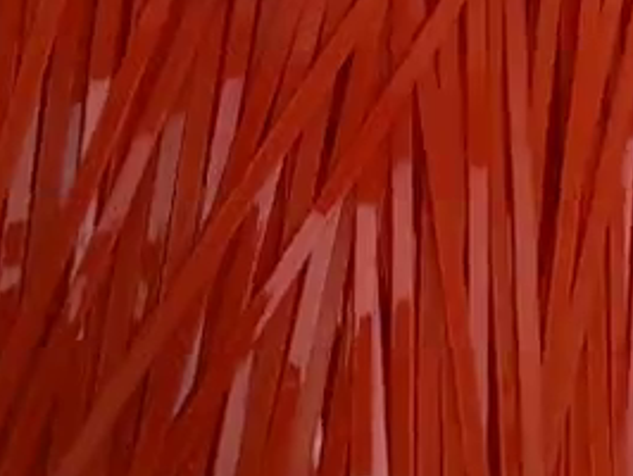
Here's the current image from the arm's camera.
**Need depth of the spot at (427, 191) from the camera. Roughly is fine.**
10 inches

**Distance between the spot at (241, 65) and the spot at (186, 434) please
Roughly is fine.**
4 inches

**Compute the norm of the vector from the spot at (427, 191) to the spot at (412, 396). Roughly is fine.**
2 inches

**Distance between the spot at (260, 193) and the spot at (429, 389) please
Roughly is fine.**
3 inches

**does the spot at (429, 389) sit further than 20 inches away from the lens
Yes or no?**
no

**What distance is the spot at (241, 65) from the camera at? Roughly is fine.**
9 inches

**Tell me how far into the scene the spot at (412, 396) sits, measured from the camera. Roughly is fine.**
10 inches

